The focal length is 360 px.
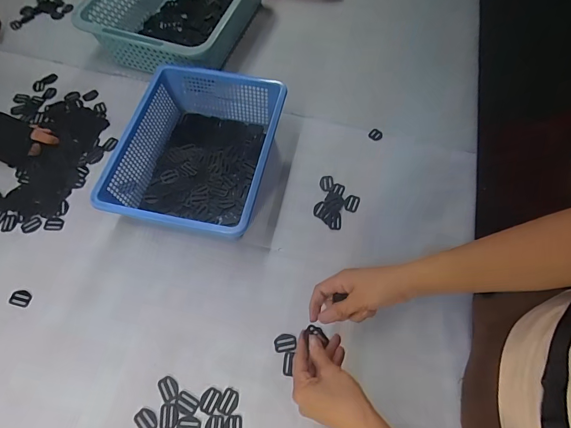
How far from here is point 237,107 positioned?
26.67 inches

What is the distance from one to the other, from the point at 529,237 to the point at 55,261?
0.668 meters

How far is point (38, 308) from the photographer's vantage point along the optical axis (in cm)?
54.7

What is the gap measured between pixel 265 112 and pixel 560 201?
0.857m

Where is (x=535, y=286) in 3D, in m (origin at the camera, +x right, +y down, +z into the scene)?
(0.272, 0.079, 0.388)

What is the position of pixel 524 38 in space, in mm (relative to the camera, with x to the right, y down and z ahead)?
(538, -396, 800)

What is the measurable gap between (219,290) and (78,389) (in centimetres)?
23.3

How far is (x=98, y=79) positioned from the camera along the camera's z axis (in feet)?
2.434

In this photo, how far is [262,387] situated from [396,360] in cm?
19.6

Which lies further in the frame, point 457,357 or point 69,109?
point 69,109

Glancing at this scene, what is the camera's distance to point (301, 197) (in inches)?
24.55

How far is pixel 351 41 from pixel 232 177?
2.154 feet

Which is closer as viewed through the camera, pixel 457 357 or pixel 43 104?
pixel 457 357

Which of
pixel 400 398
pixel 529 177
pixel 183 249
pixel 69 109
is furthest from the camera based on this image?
pixel 529 177

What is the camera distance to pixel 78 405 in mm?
490

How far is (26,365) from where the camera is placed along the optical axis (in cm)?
51.1

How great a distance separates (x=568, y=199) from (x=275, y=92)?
870 millimetres

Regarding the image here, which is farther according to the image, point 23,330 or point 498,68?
point 498,68

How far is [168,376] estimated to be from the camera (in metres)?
0.505

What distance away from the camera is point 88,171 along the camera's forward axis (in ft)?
2.166

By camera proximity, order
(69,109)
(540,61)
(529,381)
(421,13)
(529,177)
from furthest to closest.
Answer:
1. (421,13)
2. (529,177)
3. (540,61)
4. (69,109)
5. (529,381)

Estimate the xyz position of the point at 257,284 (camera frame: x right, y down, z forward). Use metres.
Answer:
(-0.045, 0.112, 0.570)

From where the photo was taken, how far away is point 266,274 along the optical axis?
578 mm
